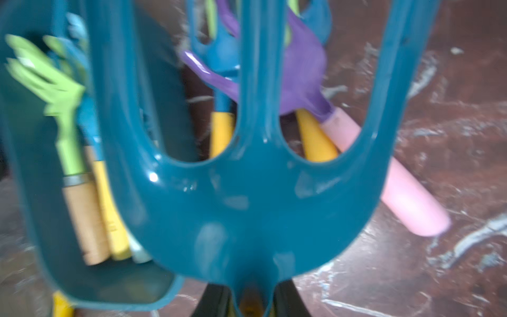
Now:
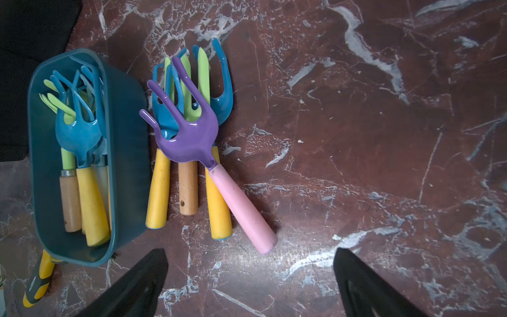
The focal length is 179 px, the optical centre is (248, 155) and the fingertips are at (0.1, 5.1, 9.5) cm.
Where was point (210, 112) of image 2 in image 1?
[309, 32]
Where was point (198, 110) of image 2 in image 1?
[286, 33]
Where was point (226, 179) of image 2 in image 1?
[357, 128]
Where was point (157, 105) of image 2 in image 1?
[203, 48]
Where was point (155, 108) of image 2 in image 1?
[200, 53]
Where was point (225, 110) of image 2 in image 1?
[321, 30]
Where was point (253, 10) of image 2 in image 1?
out of view
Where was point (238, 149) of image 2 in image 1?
[341, 90]
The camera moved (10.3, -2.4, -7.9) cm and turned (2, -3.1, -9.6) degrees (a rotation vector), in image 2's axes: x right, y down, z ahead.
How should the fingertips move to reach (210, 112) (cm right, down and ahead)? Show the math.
Match in image 1: (309, 32)
Lens distortion: small
Corrected for the turn = (309, 32) rotated by (-2, 3.1, 9.6) degrees = (338, 51)
Disparity in x = 338 − 210 = 128 px
Pixels from centre = 338 − 248 = 90 px
Depth = (focal length × move right − pixels from centre × move ahead) ÷ disparity = (179 × 10.3 − 90 × (-7.9)) ÷ 128 = (1843.7 − (-711)) ÷ 128 = 2554.7 ÷ 128 = 20.0 cm
Right of the camera ≈ -4.2 cm
Down from the camera ≈ -4.5 cm
From the fingertips = (right, down, depth) − fingertips = (-4.2, -4.5, 20.0) − (0.1, 5.1, 9.5) = (-4.3, -9.6, 10.5) cm
Between the fingers? no
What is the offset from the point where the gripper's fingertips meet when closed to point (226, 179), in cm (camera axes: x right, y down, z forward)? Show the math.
Match in image 1: (357, 128)
Lens distortion: small
Corrected for the turn = (357, 128) rotated by (-2, 3.1, 9.6) degrees = (373, 153)
Disparity in x = 373 − 226 = 147 px
Pixels from centre = 373 − 248 = 125 px
Depth = (focal length × move right − pixels from centre × move ahead) ÷ disparity = (179 × 10.3 − 125 × (-7.9)) ÷ 147 = (1843.7 − (-987.5)) ÷ 147 = 2831.2 ÷ 147 = 19.3 cm
Right of the camera ≈ -2.5 cm
Down from the camera ≈ 2.4 cm
From the fingertips = (right, down, depth) − fingertips = (-2.5, 2.4, 19.3) − (0.1, 5.1, 9.5) = (-2.6, -2.7, 9.8) cm
Between the fingers? no
